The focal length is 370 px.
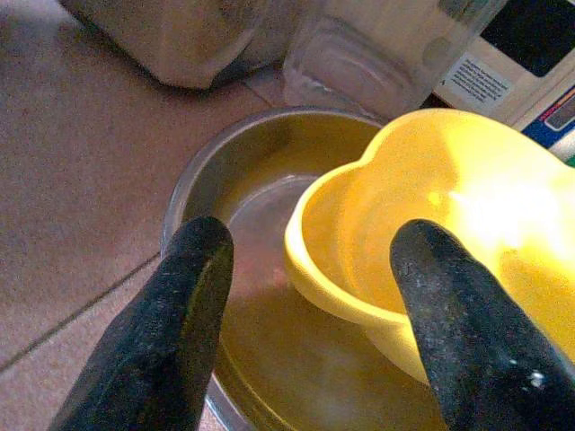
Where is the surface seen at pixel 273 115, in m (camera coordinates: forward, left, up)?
(0.179, 0.008, 0.050)

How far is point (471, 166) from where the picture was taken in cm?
17.8

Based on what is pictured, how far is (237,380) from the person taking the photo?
12.6cm

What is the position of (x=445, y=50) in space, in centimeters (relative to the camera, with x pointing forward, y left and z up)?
(22.1, -9.5, 10.3)

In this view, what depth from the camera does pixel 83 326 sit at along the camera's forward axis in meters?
0.127

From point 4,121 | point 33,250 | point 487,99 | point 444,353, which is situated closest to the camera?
point 444,353

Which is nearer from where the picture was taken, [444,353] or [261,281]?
[444,353]

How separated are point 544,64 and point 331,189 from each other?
160 mm

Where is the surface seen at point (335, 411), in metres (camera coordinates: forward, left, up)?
(0.132, -0.016, -0.071)

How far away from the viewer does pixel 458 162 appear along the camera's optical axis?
177 millimetres

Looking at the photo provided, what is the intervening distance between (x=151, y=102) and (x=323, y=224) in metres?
0.124

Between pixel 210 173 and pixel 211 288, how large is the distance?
93 millimetres

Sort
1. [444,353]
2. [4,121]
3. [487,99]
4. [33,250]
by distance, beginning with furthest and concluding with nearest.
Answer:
[487,99] > [4,121] > [33,250] > [444,353]

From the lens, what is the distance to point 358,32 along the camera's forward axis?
210 millimetres

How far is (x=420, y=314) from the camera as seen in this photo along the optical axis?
8.3cm

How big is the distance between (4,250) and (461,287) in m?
0.153

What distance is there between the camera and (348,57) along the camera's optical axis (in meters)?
0.214

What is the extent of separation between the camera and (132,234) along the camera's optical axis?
0.497ft

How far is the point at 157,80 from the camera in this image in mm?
194

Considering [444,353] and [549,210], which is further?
[549,210]

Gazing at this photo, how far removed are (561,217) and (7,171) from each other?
0.243 meters

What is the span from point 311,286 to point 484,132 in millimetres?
119

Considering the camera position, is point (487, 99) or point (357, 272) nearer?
point (357, 272)
